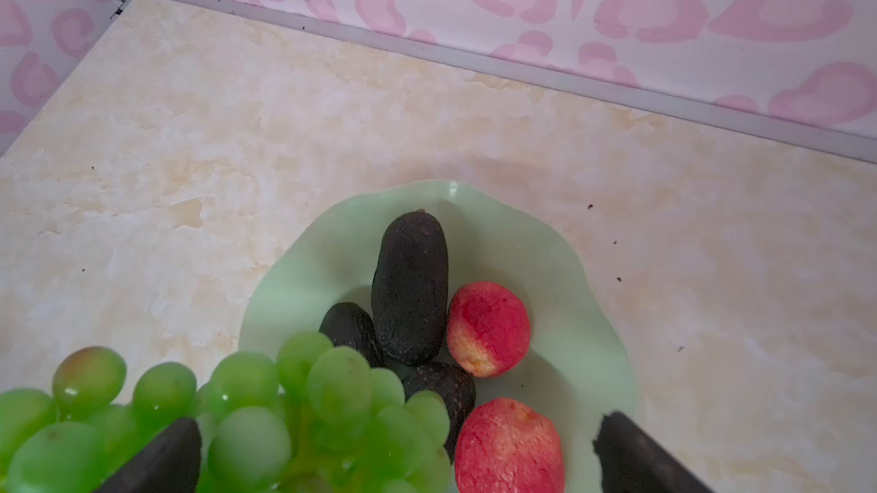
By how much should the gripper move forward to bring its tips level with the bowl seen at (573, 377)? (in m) approximately 0.102 m
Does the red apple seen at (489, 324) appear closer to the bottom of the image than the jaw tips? no
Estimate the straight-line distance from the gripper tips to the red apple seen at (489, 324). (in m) approximately 0.154 m
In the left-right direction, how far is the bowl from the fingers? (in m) right 0.104 m
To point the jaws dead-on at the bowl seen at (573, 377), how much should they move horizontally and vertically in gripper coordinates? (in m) right 0.104 m, down 0.098 m
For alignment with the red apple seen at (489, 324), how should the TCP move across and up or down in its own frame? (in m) right 0.058 m, down 0.077 m
